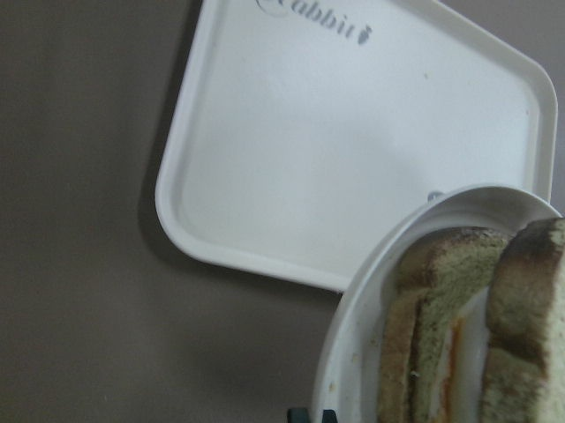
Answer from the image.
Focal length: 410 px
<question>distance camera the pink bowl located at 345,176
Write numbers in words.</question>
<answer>Not in this picture.</answer>
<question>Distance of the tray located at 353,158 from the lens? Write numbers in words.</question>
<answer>Twenty-eight centimetres.</answer>
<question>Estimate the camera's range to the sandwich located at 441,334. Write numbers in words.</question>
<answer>Seventeen centimetres.</answer>
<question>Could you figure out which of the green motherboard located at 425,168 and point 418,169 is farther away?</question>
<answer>Not found.</answer>
